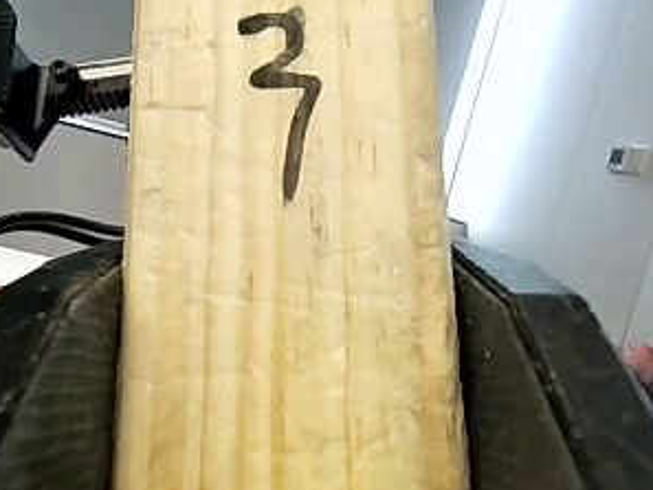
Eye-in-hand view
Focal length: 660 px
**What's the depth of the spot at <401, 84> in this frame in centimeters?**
It's 8.4 centimetres away.

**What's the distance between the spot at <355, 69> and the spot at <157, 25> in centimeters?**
Roughly 2.7 centimetres.

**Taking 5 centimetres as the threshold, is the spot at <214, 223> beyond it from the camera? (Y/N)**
Y

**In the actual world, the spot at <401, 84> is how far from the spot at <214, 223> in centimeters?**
Around 3.0 centimetres, point to point.

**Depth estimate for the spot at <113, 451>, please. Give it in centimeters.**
The depth is 7.8 centimetres.

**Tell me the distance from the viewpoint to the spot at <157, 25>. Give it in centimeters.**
Estimated at 8.5 centimetres.

